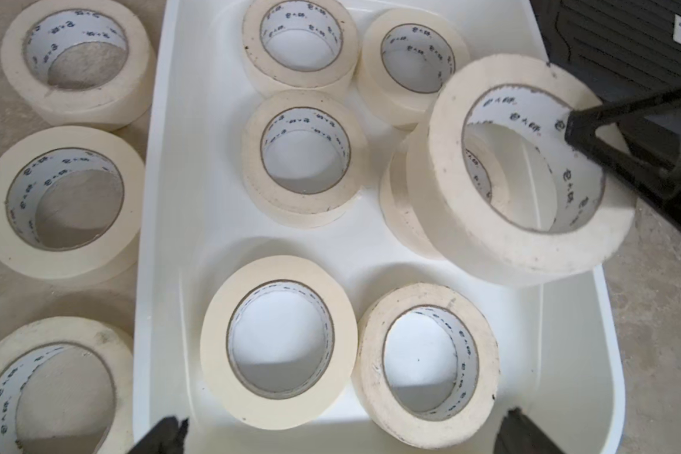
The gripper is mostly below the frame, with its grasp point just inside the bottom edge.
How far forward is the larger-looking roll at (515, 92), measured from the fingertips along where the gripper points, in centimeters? 16.1 centimeters
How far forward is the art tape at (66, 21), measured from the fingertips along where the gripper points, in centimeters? 32.8 centimeters
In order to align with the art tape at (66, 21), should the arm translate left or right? left
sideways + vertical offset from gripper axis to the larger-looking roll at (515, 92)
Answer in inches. 3.6 inches right, 1.8 inches up
